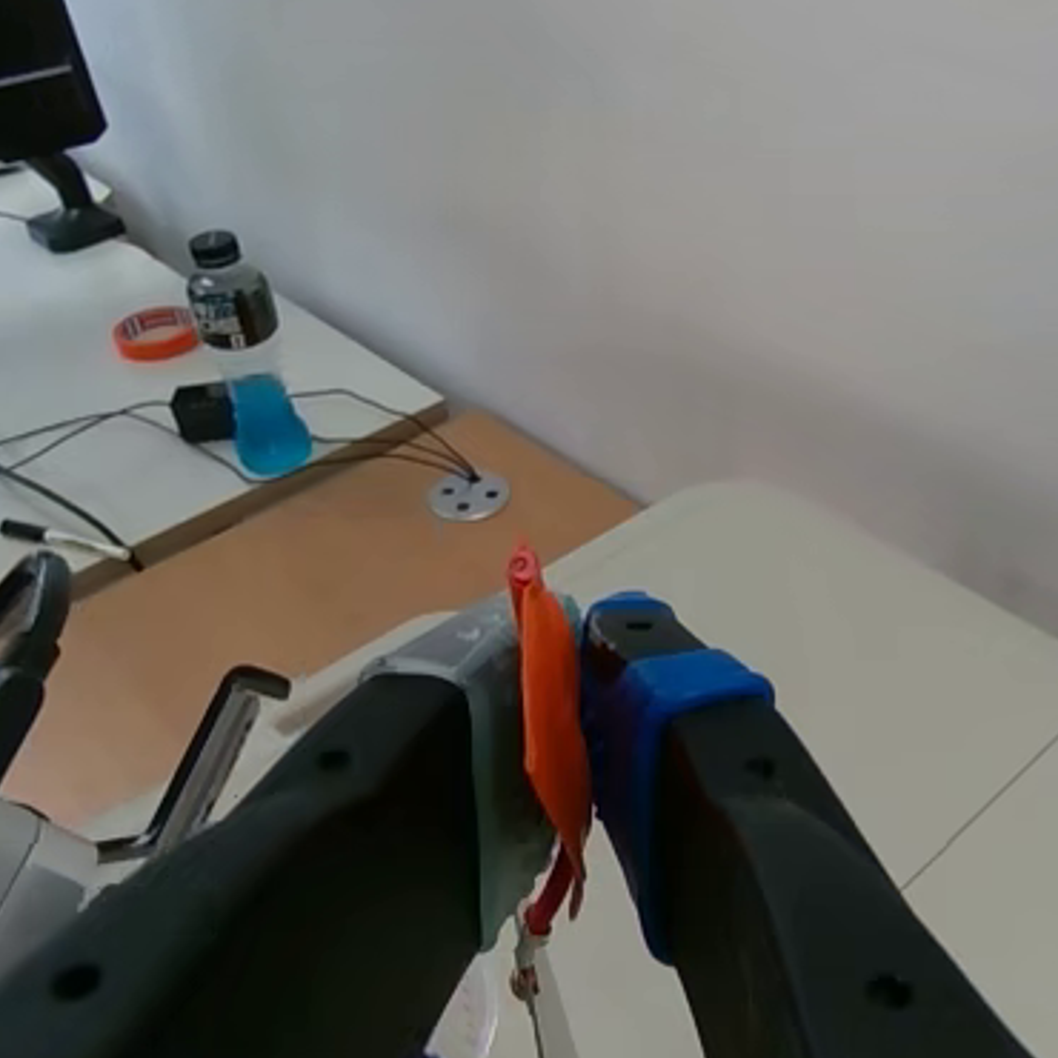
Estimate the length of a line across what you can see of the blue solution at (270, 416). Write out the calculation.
Real size: about 9.2 cm
Opposite edges: (266, 376), (277, 476)
Apparent size = sqrt((277 - 266)^2 + (476 - 376)^2) = 101 px
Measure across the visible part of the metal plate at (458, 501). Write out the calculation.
Real size: about 7.4 cm
Opposite edges: (429, 502), (509, 496)
Apparent size = sqrt((509 - 429)^2 + (502 - 496)^2) = 80 px
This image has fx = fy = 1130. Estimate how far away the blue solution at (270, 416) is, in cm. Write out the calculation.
Distance from the camera = focal length * real size / apparent size = 1130 * 9.2 / 101 = 102.9 cm
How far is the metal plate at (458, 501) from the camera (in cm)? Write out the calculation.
Distance from the camera = focal length * real size / apparent size = 1130 * 7.4 / 80 = 104.5 cm
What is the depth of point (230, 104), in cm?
121.8
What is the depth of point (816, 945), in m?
0.070
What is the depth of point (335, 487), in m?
1.056
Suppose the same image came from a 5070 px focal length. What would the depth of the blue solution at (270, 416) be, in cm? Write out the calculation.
Distance from the camera = focal length * real size / apparent size = 5070 * 9.2 / 101 = 461.8 cm
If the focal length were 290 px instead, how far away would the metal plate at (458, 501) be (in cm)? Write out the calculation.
Distance from the camera = focal length * real size / apparent size = 290 * 7.4 / 80 = 26.8 cm
